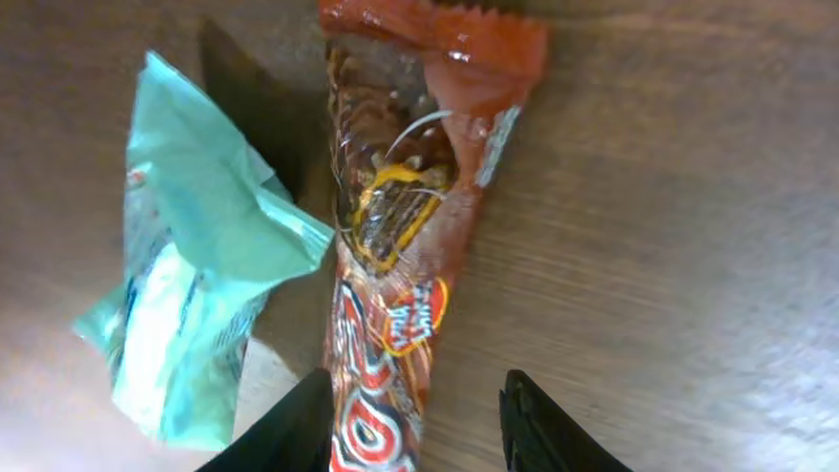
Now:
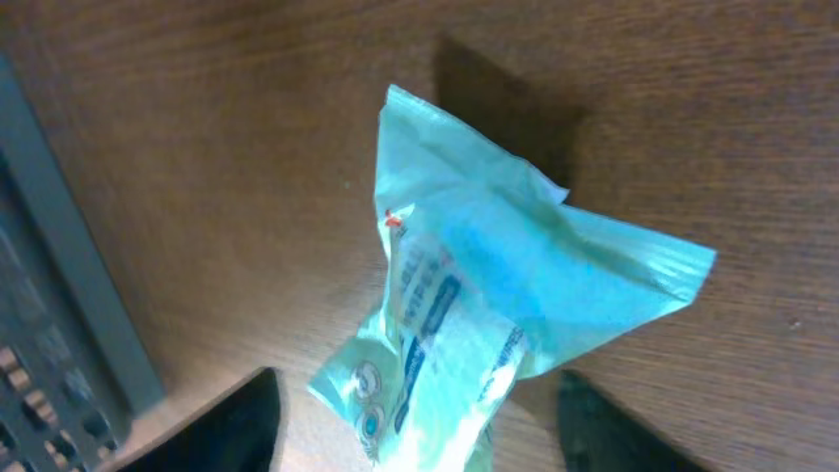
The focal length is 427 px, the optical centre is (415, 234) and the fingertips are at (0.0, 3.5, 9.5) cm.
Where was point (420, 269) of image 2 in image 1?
[144, 219]
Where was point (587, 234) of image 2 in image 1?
[268, 207]
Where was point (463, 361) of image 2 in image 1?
[162, 299]
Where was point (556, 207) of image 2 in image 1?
[255, 185]
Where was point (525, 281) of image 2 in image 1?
[217, 238]
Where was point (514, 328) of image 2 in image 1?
[196, 274]
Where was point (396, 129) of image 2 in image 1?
[154, 92]
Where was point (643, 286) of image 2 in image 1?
[298, 254]
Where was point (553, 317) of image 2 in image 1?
[229, 268]
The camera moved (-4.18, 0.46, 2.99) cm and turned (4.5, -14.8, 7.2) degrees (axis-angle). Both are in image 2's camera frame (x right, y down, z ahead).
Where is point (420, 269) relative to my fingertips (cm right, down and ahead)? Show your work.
In image 1: (144, 219)
Lens distortion: small
With the camera's turn undone = (144, 219) rotated by (-4.5, 14.8, -7.2) degrees = (281, 276)
Parallax in x = 281 - 420 = -139 px
Pixels from centre = 281 - 415 = -134 px
Depth = (focal length × move right - pixels from centre × move ahead) / parallax = (427 × (-4.18) - (-134) × 2.99) / (-139) = (-1784.86 - (-400.66)) / (-139) = -1384.2 / (-139) = 10.0 cm
Right of the camera = (x - centre x) × depth / focal length = (420 - 415) × 10.0 / 427 = 0.1 cm
Down from the camera = (y - centre y) × depth / focal length = (269 - 234) × 10.0 / 427 = 0.8 cm
From the fingertips = (right, down, depth) - fingertips = (0.1, 0.8, 10.0) - (0.0, 3.5, 9.5) = (0.1, -2.7, 0.5) cm
Is that point where the fingertips would close? no
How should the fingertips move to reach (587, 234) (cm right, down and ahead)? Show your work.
In image 1: (268, 207)
Lens distortion: small
With the camera's turn undone = (268, 207) rotated by (-4.5, 14.8, -7.2) degrees = (383, 252)
Parallax in x = 383 - 587 = -204 px
Pixels from centre = 383 - 415 = -32 px
Depth = (focal length × move right - pixels from centre × move ahead) / parallax = (427 × (-4.18) - (-32) × 2.99) / (-204) = (-1784.86 - (-95.68)) / (-204) = -1689.18 / (-204) = 8.3 cm
Right of the camera = (x - centre x) × depth / focal length = (587 - 415) × 8.3 / 427 = 3.3 cm
Down from the camera = (y - centre y) × depth / focal length = (234 - 234) × 8.3 / 427 = 0.0 cm
From the fingertips = (right, down, depth) - fingertips = (3.3, 0.0, 8.3) - (0.0, 3.5, 9.5) = (3.3, -3.5, -1.2) cm
Is that point where the fingertips would close? no
